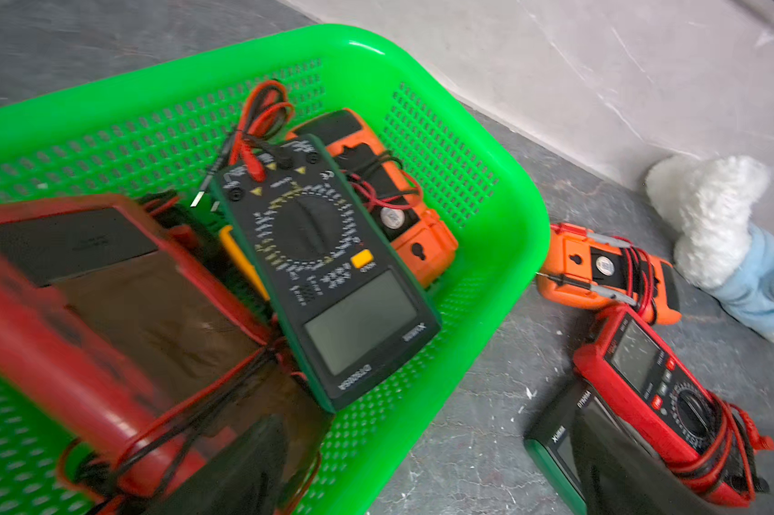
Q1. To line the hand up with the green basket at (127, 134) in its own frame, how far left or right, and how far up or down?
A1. In the end effector's frame, pointing the fingers straight at the green basket at (127, 134) calls for a shift of 19 centimeters to the left and 7 centimeters up.

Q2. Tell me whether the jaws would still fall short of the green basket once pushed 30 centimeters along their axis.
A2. nope

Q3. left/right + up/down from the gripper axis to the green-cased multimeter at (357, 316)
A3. Aligning the claw with the green-cased multimeter at (357, 316) in the tool frame takes 4 centimeters to the left and 3 centimeters down.

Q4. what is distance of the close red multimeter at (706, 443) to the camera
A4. The camera is 27 centimeters from the close red multimeter at (706, 443).

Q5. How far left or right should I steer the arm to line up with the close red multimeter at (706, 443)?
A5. Just about 25 centimeters to the right.

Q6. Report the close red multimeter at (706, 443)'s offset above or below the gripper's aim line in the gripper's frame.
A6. The up/down offset of the close red multimeter at (706, 443) from the tool axis, in the gripper's frame, is 17 centimeters down.

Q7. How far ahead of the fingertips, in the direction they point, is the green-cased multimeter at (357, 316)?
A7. Looks like 9 centimeters.

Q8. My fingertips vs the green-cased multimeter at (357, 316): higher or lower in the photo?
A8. The fingertips are lower in the photo.

